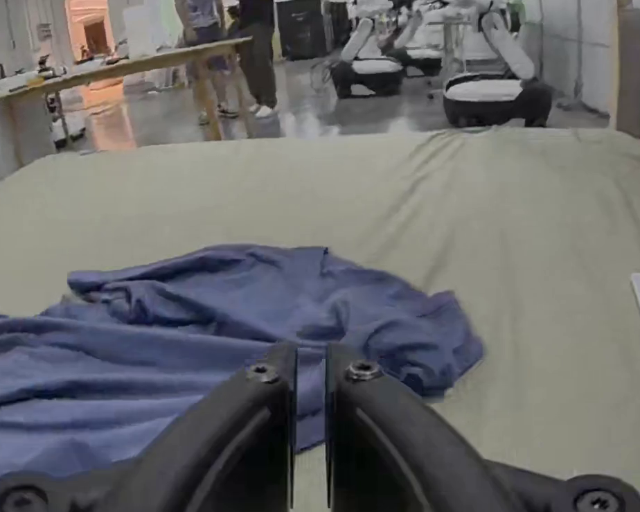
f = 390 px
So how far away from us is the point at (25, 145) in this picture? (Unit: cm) 227.9
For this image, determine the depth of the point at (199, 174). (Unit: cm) 89.3
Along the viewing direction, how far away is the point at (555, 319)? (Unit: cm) 37.5
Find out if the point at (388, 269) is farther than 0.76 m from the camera no
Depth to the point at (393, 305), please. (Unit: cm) 40.3
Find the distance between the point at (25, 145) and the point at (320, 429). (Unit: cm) 305.8
